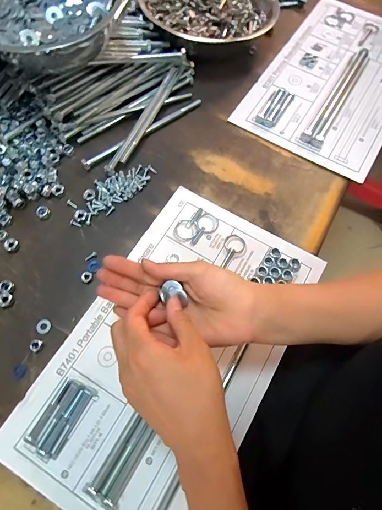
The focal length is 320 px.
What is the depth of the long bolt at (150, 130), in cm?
48.5
